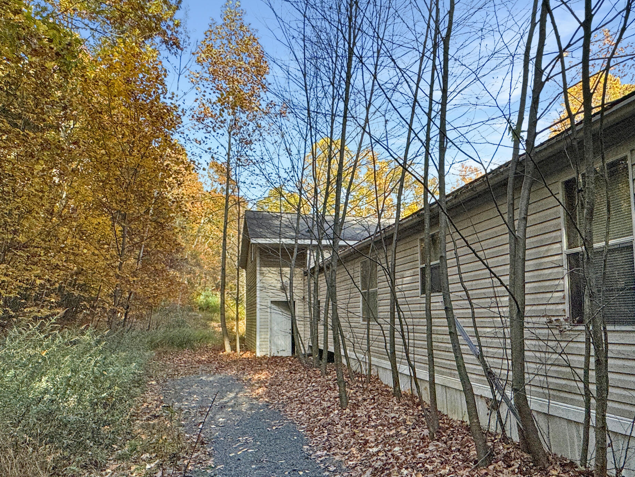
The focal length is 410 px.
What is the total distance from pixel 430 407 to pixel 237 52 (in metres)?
13.8

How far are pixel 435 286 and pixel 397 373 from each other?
66.5 inches

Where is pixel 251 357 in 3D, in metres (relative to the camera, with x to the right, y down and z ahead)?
(-2.35, 4.38, 14.67)

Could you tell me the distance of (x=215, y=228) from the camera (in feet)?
90.0

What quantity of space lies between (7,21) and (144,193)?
7091mm

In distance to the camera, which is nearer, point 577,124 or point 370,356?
point 577,124

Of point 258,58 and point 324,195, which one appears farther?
point 258,58

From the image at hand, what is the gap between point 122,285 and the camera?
12.0 m

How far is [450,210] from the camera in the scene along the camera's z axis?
6.83 metres

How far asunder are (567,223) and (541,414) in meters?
2.22

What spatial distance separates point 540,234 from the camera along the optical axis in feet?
15.8

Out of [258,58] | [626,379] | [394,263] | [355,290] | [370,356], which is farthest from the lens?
[258,58]

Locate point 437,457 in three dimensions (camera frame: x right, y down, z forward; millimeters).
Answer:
(1395, 2544, 4459)

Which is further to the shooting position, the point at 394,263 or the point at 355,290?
the point at 355,290

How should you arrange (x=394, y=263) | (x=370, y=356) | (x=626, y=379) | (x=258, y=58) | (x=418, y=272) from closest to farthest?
(x=626, y=379), (x=394, y=263), (x=418, y=272), (x=370, y=356), (x=258, y=58)

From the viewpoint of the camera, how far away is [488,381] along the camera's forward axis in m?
4.29

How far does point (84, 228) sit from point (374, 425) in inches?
355

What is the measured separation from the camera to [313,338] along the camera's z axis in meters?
10.6

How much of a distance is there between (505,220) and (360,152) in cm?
524

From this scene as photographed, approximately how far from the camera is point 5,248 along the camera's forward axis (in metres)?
8.81

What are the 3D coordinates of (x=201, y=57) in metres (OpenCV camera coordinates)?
(-4.03, -6.24, 15.36)

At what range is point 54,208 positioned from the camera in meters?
10.3

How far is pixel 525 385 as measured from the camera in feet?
14.5
